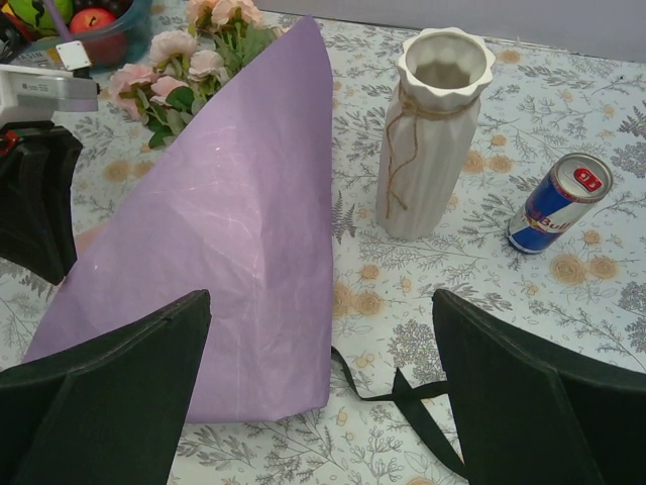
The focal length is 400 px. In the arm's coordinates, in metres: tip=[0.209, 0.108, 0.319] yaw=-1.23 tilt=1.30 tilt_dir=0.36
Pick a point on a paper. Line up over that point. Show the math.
Paper: pixel (229, 216)
Where the gripper would land: (344, 381)
Offset right in the image: about -0.100 m
Offset up in the image: about 0.132 m
Image right, in the arm's axes = (cos(yaw), sin(yaw)) = (cos(-1.23), sin(-1.23)) = (0.334, -0.942)
Image up, in the arm's axes = (-sin(yaw), cos(yaw)) = (0.942, 0.334)
Move = offset right * image right + offset up * image up = -0.100 * (0.334, -0.942) + 0.132 * (0.942, 0.334) = (0.091, 0.138) m
New position = tip + move = (0.209, 0.108) + (0.091, 0.138) = (0.300, 0.246) m
Length of the move = sqrt(0.091^2 + 0.138^2) = 0.165 m
Lined up already (within 0.02 m)? 0.165 >= 0.02, so no
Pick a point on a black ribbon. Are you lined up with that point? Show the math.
Black ribbon: pixel (407, 398)
Where the gripper would land: (344, 381)
Offset right in the image: about 0.066 m
Offset up in the image: about -0.018 m
Image right, in the arm's axes = (cos(yaw), sin(yaw)) = (cos(-1.23), sin(-1.23)) = (0.334, -0.942)
Image up, in the arm's axes = (-sin(yaw), cos(yaw)) = (0.942, 0.334)
Move = offset right * image right + offset up * image up = 0.066 * (0.334, -0.942) + (-0.018) * (0.942, 0.334) = (0.005, -0.068) m
New position = tip + move = (0.209, 0.108) + (0.005, -0.068) = (0.214, 0.040) m
Length of the move = sqrt(0.005^2 + (-0.068)^2) = 0.068 m
Lined up (within 0.02 m)? 0.068 >= 0.02, so no
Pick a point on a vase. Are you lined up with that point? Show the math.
Vase: pixel (445, 65)
Where the gripper would land: (344, 381)
Offset right in the image: about 0.093 m
Offset up in the image: about 0.222 m
Image right, in the arm's axes = (cos(yaw), sin(yaw)) = (cos(-1.23), sin(-1.23)) = (0.334, -0.942)
Image up, in the arm's axes = (-sin(yaw), cos(yaw)) = (0.942, 0.334)
Move = offset right * image right + offset up * image up = 0.093 * (0.334, -0.942) + 0.222 * (0.942, 0.334) = (0.240, -0.013) m
New position = tip + move = (0.209, 0.108) + (0.240, -0.013) = (0.449, 0.095) m
Length of the move = sqrt(0.240^2 + (-0.013)^2) = 0.240 m
Lined up (within 0.02 m)? 0.240 >= 0.02, so no
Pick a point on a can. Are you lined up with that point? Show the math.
Can: pixel (577, 182)
Where the gripper would land: (344, 381)
Offset right in the image: about 0.222 m
Offset up in the image: about 0.159 m
Image right, in the arm's axes = (cos(yaw), sin(yaw)) = (cos(-1.23), sin(-1.23)) = (0.334, -0.942)
Image up, in the arm's axes = (-sin(yaw), cos(yaw)) = (0.942, 0.334)
Move = offset right * image right + offset up * image up = 0.222 * (0.334, -0.942) + 0.159 * (0.942, 0.334) = (0.224, -0.156) m
New position = tip + move = (0.209, 0.108) + (0.224, -0.156) = (0.433, -0.048) m
Length of the move = sqrt(0.224^2 + (-0.156)^2) = 0.273 m
Lined up (within 0.02 m)? 0.273 >= 0.02, so no
